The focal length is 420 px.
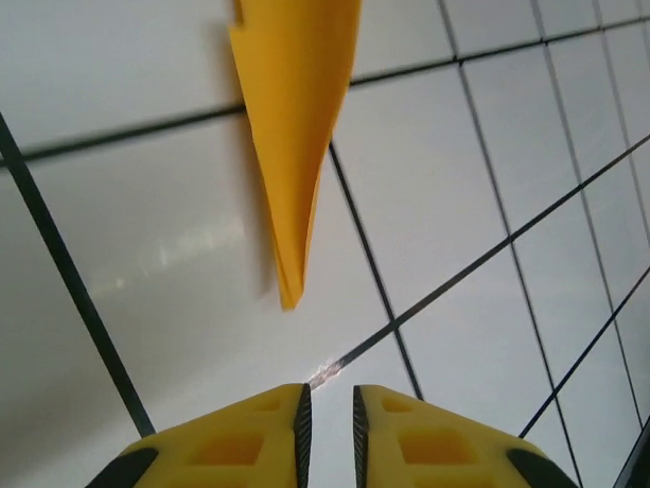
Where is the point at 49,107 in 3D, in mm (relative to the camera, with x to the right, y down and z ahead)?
(-74, -36, 112)

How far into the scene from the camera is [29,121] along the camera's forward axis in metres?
0.11

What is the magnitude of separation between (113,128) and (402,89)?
0.411ft

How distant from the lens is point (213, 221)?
136 mm

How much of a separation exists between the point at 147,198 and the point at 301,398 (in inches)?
3.09

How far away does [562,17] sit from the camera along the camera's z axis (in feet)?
0.96

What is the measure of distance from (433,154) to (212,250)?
119mm

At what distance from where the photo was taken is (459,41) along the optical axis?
0.722 ft

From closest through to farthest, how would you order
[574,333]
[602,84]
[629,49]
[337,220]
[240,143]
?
[240,143]
[337,220]
[574,333]
[602,84]
[629,49]

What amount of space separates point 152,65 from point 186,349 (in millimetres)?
88

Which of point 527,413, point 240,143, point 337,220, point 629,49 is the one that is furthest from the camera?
point 629,49

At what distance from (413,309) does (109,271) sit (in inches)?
4.82

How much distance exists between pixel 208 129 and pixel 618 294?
1.059 ft

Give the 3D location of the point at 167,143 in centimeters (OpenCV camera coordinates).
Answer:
(-4.9, -3.1, 12.9)

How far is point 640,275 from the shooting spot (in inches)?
13.46

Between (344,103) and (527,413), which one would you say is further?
(527,413)

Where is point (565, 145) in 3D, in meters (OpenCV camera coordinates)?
(0.162, -0.066, 0.280)

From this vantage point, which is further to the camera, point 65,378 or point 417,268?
point 417,268

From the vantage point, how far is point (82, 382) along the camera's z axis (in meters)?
0.11

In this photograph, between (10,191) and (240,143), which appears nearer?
(10,191)

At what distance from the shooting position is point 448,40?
0.21 metres

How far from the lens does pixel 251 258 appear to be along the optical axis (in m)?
0.14

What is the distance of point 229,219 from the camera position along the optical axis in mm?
139
